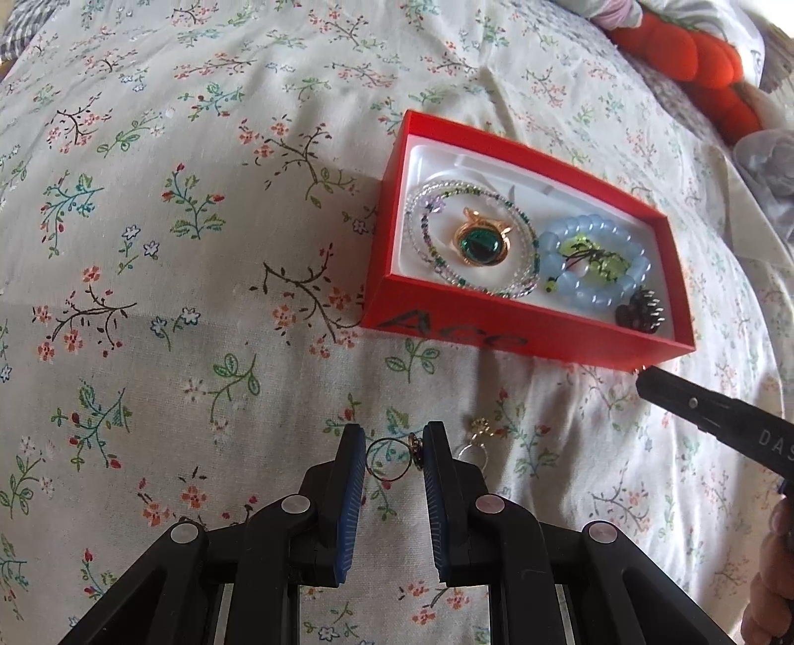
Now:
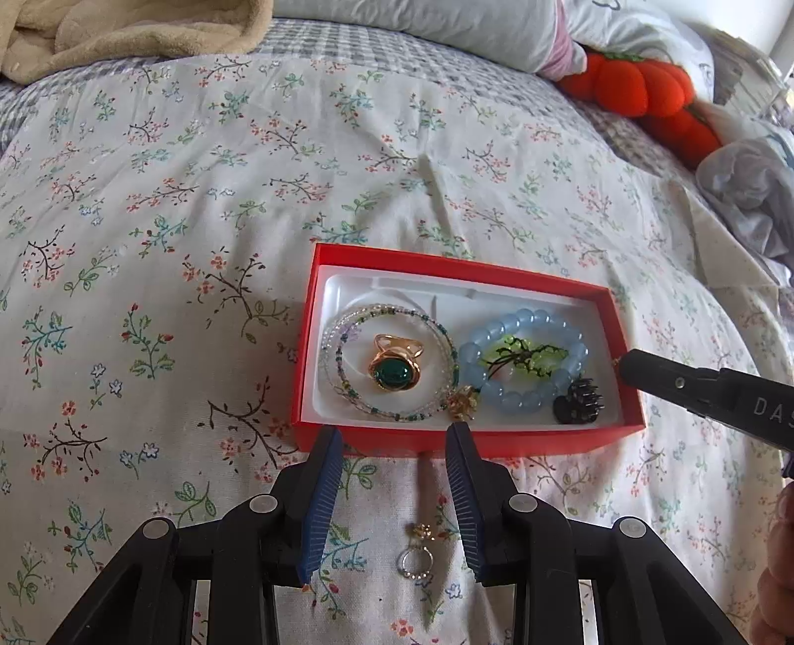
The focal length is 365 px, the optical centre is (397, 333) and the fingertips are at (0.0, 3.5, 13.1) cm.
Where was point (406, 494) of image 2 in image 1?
[466, 385]
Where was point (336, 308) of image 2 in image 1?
[417, 179]
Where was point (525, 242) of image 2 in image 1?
[583, 163]
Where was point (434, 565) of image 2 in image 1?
[488, 464]
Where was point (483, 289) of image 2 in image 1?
[560, 188]
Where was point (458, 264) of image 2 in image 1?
[543, 157]
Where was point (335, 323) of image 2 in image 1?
[417, 192]
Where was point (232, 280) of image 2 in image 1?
[296, 145]
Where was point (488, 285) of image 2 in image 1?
[564, 185]
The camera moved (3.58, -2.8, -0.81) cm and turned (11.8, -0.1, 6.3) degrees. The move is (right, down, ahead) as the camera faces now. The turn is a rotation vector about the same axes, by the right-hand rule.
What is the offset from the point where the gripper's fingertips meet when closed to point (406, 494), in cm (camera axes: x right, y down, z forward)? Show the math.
Same point in image 1: (466, 385)
Lens distortion: small
Corrected for the turn = (466, 385) rotated by (-11.8, 0.1, -6.3) degrees = (480, 456)
Shift in x = 480 - 406 = 74 px
Pixels from centre = 480 - 397 = 83 px
Depth = (focal length * move right - pixels from centre * move ahead) / shift = (365 * 3.58 - 83 * (-0.81)) / 74 = (1306.7 - (-67.23)) / 74 = 1373.93 / 74 = 18.6 cm
Right of the camera: about 0.4 cm
Down from the camera: about 8.8 cm
From the fingertips = (right, down, depth) - fingertips = (0.4, 8.8, 18.6) - (0.0, 3.5, 13.1) = (0.4, 5.3, 5.5) cm
Between the fingers? no
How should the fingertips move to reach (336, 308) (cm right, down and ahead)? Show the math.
Same point in image 1: (417, 179)
Lens distortion: small
Corrected for the turn = (417, 179) rotated by (-11.8, 0.1, -6.3) degrees = (404, 260)
Shift in x = 404 - 336 = 68 px
Pixels from centre = 404 - 397 = 7 px
Depth = (focal length * move right - pixels from centre * move ahead) / shift = (365 * 3.58 - 7 * (-0.81)) / 68 = (1306.7 - (-5.67)) / 68 = 1312.37 / 68 = 19.3 cm
Right of the camera = (x - centre x) * depth / focal length = (336 - 397) * 19.3 / 365 = -3.2 cm
Down from the camera = (y - centre y) * depth / focal length = (308 - 333) * 19.3 / 365 = -1.3 cm
From the fingertips = (right, down, depth) - fingertips = (-3.2, -1.3, 19.3) - (0.0, 3.5, 13.1) = (-3.2, -4.8, 6.2) cm
Between the fingers? no
